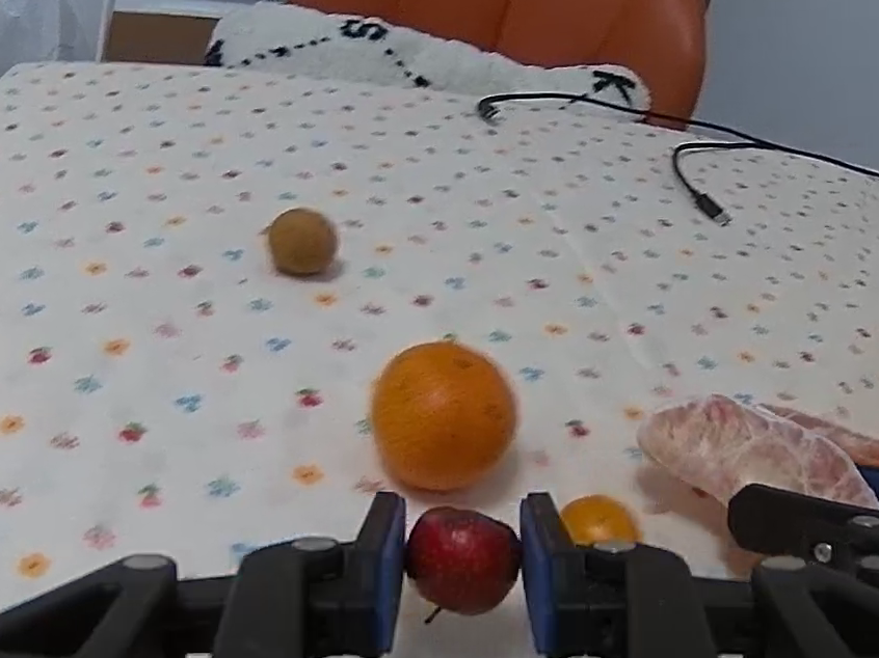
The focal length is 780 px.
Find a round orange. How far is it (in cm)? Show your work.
Position in the image: (444, 410)
Opposite edges: (370, 416), (515, 416)
Span in pixels = 515 - 370 = 145 px
True span: about 4.0 cm
Depth = focal length * true span / span in pixels = 780 * 4.0 / 145 = 21.5 cm
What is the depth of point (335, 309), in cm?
28.0
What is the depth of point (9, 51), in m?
1.22
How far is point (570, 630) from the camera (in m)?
0.10
